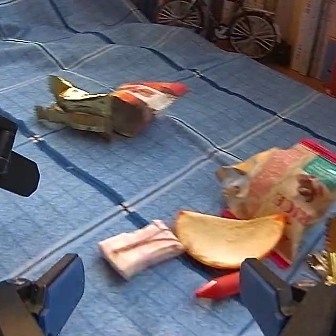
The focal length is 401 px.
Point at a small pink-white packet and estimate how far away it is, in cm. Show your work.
Pixel: (140, 248)
Edge pixels: (132, 231), (150, 267)
Span in pixels = √((150 - 132)² + (267 - 231)²) = 40 px
Physical span ≈ 2.4 cm
Distance = focal length · physical span / span in pixels = 401 · 2.4 / 40 = 24.1 cm
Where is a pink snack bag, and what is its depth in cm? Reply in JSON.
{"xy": [288, 178], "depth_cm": 24.3}
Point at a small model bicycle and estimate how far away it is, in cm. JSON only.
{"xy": [218, 17], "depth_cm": 54.7}
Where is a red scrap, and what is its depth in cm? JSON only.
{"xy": [218, 285], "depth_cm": 20.8}
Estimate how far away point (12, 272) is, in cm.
21.0
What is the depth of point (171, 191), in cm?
28.0
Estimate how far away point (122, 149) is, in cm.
31.5
